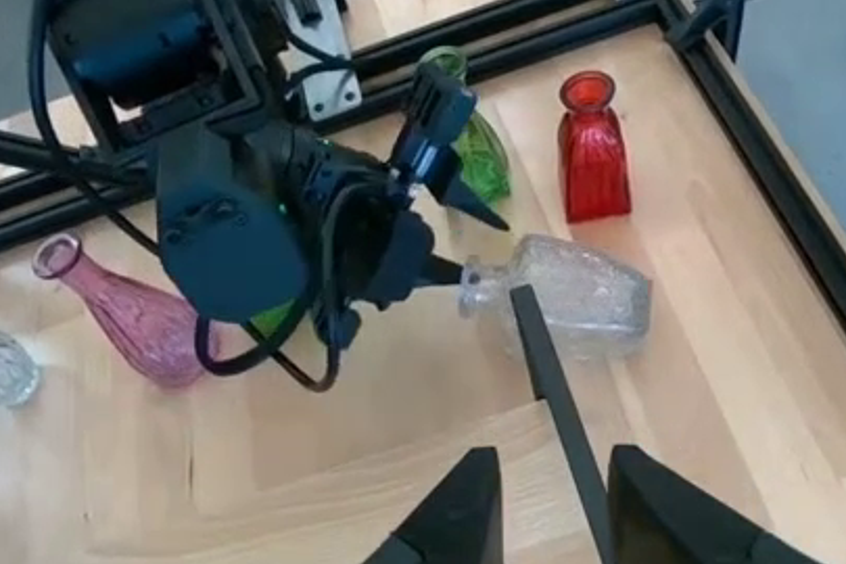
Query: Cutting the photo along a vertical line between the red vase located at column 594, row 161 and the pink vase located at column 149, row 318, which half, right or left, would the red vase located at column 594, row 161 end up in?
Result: right
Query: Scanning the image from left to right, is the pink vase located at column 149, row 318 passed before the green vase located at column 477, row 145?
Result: yes
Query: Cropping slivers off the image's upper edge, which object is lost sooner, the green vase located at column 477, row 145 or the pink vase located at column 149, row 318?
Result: the green vase
